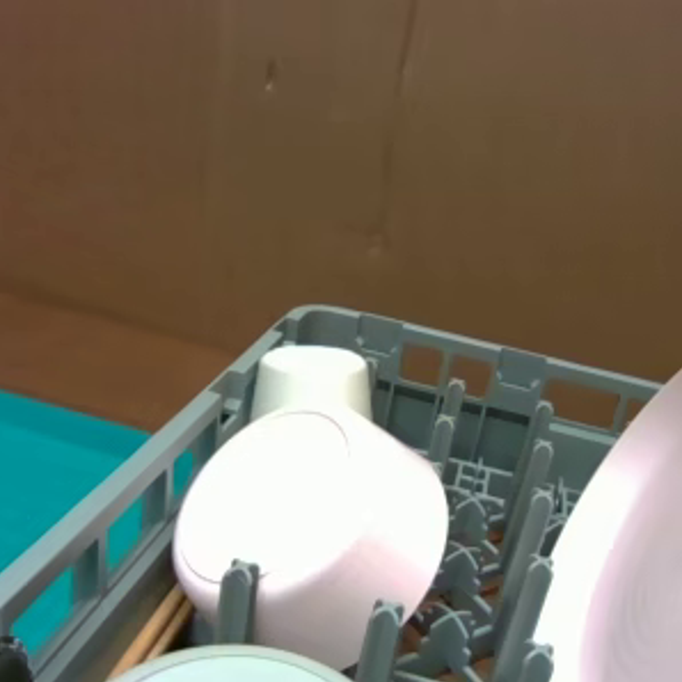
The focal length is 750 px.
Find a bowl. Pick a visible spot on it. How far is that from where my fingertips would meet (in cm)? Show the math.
Where the fingertips would meet: pixel (385, 681), depth: about 9.5 cm
Bowl: pixel (314, 500), depth: about 28.8 cm
Forward = object depth - fingertip depth = 28.8 - 9.5 = 19.3 cm
Right of the fingertips: about -2.8 cm
Down from the fingertips: about 0.1 cm
Distance = sqrt(forward^2 + right^2 + down^2) = sqrt(19.3^2 + (-2.8)^2 + 0.1^2) = 19.5 cm
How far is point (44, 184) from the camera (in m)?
0.650
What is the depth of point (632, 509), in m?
0.366
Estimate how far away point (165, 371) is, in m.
0.597
